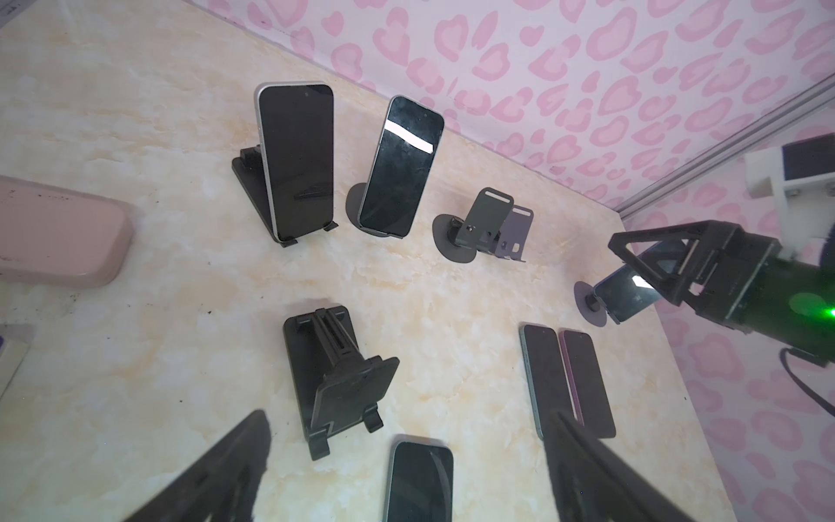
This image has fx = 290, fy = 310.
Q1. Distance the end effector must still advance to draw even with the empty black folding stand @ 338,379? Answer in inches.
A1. For the fingertips to be even with the empty black folding stand @ 338,379, the arm must advance 3.7 in.

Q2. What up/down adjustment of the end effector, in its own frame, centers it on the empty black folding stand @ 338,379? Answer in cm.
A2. The TCP, moving up or down in the gripper frame to center on the empty black folding stand @ 338,379, needs to go 8.1 cm down.

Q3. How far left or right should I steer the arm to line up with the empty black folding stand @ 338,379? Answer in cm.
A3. In the left-right direction, the empty black folding stand @ 338,379 is displaced from the claw by 4.8 cm left.

